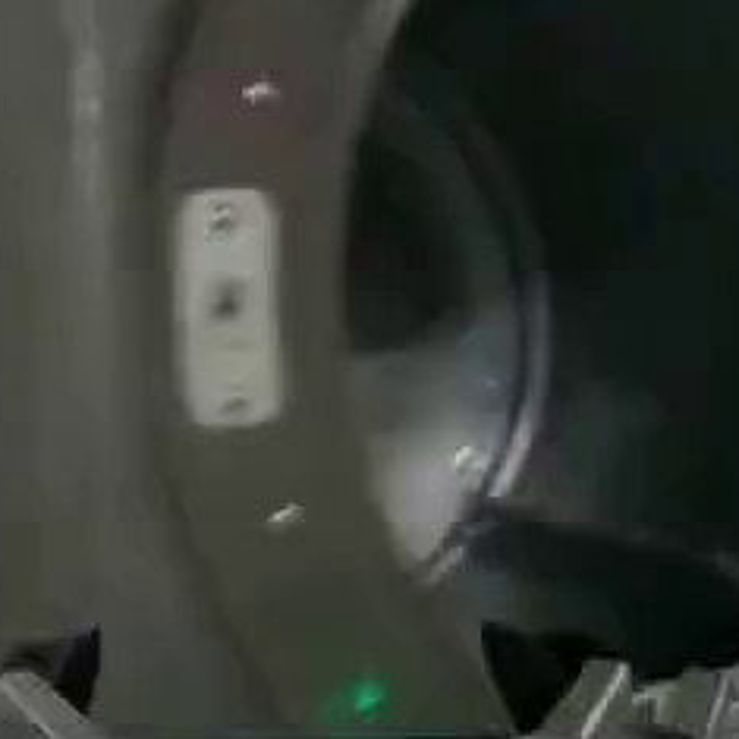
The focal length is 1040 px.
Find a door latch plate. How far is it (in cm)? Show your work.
Location: (231, 306)
Edge pixels: (222, 190), (232, 426)
Size in the image = sqrt((232 - 222)^2 + (426 - 190)^2) = 236 px
Real size ≈ 8.3 cm
Distance from the camera = focal length * real size / size in the image = 1040 * 8.3 / 236 = 36.6 cm
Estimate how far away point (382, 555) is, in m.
0.385
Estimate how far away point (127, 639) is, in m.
0.370
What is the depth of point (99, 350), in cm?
36.2
